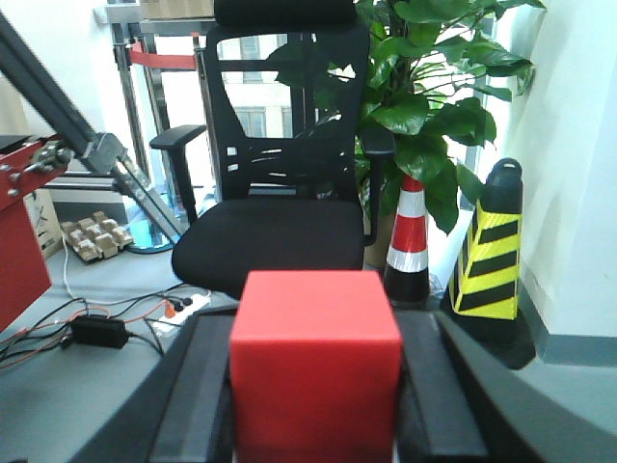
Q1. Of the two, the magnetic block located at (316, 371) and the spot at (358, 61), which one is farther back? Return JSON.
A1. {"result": "spot at (358, 61)"}

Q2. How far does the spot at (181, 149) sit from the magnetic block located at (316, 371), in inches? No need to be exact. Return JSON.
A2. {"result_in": 49}

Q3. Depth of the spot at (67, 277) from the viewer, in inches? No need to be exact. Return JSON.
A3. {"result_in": 79}

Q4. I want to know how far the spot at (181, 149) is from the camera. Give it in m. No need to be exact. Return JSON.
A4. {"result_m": 1.27}

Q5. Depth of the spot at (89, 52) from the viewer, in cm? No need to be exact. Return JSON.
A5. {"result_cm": 208}

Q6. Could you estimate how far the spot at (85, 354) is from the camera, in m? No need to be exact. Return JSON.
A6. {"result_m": 1.56}

